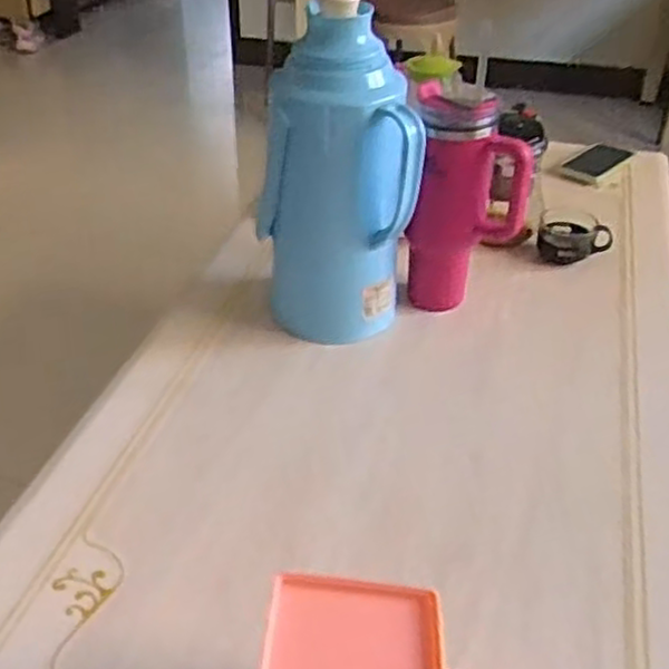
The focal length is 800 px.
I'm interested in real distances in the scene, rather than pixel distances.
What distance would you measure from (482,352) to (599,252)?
0.270m

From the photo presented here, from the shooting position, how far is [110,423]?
0.841 metres

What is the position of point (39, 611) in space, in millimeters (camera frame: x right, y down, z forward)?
(-247, 232, 657)

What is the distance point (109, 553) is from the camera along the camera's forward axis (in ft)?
2.322

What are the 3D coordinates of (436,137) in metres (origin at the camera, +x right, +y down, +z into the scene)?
(0.112, -0.218, 0.893)

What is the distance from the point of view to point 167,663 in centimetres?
61.8

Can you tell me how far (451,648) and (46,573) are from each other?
351 mm

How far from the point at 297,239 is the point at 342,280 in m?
0.071

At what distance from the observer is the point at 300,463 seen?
80.6cm

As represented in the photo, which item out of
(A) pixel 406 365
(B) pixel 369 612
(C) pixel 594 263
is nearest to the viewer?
(B) pixel 369 612

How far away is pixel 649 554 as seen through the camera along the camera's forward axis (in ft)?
2.362

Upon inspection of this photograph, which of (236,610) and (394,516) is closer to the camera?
(236,610)

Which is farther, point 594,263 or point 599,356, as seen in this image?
point 594,263

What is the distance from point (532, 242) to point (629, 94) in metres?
1.777

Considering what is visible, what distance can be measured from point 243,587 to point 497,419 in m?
0.338

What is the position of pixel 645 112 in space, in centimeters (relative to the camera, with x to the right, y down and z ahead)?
(99.5, -71.5, 262.0)

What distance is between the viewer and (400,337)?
967 mm

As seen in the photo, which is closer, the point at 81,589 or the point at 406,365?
the point at 81,589

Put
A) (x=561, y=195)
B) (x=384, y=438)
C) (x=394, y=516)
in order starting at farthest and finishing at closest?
(x=561, y=195), (x=384, y=438), (x=394, y=516)

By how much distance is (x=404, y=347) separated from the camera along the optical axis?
95.0 centimetres

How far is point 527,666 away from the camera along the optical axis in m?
0.639

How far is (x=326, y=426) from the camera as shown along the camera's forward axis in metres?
0.847

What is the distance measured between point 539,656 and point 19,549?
0.456 m
